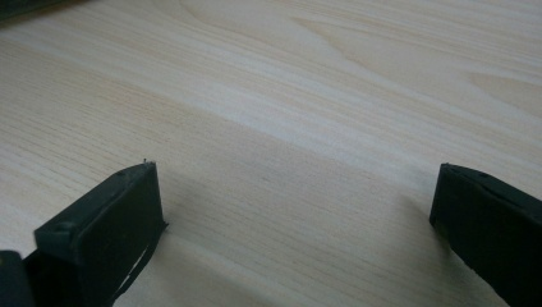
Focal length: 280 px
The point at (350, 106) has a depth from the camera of 12.0cm.
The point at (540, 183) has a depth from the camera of 10.3cm.
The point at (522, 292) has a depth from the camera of 6.0cm.
